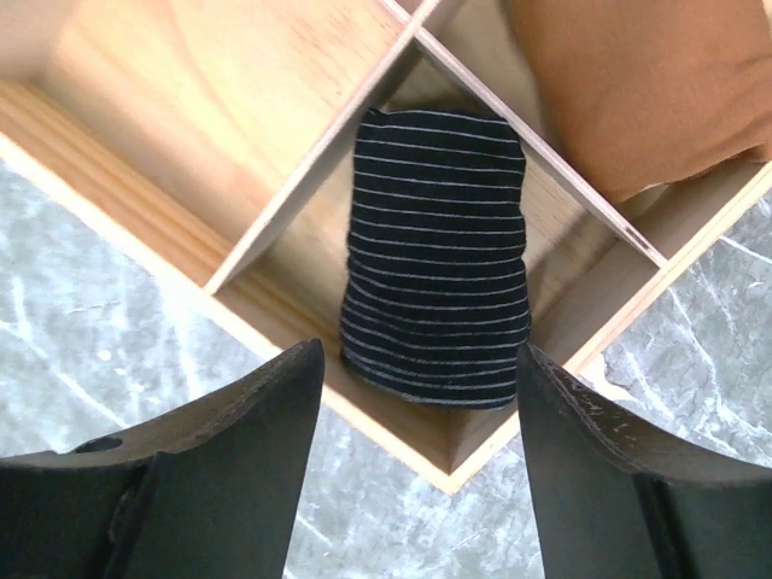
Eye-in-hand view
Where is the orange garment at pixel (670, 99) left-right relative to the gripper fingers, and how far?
7.4 centimetres right
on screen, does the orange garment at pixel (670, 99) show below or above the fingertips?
above
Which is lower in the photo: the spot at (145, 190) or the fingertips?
the fingertips
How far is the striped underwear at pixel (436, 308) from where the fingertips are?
about 2.2 centimetres
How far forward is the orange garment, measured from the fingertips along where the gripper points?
about 6.2 centimetres
